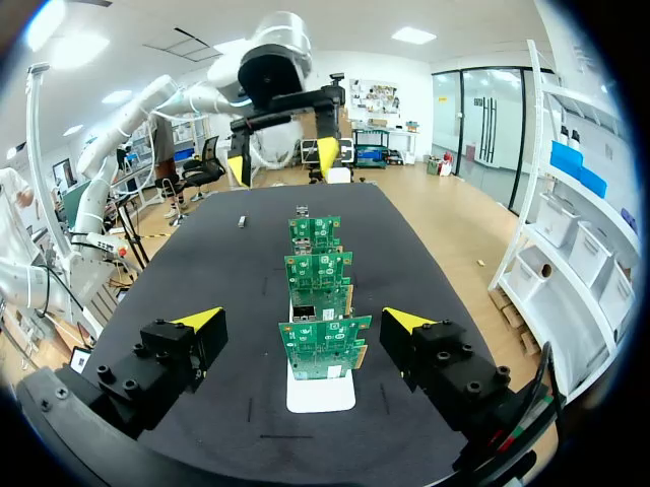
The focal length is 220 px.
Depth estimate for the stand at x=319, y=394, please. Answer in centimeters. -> 20.2cm
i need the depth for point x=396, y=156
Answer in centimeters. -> 381.6cm
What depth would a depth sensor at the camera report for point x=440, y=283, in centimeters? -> 34.2cm
